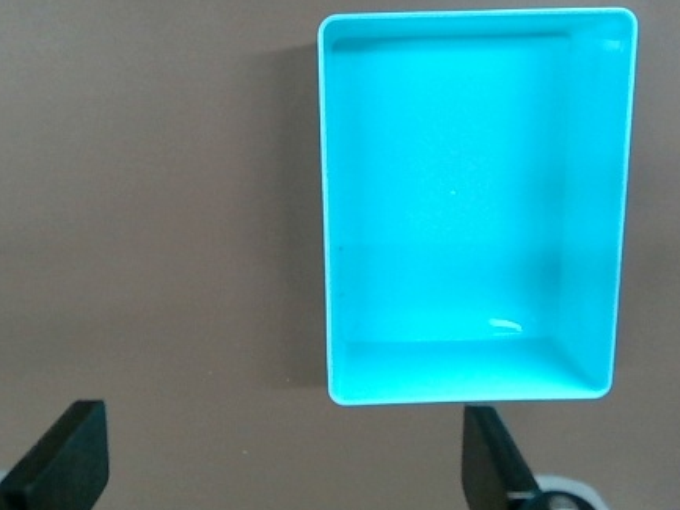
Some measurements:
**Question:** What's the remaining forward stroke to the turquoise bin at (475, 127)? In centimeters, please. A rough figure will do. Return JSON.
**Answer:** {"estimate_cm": 41}

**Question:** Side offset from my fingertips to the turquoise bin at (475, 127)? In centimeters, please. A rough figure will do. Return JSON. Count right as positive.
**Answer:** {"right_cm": 15}

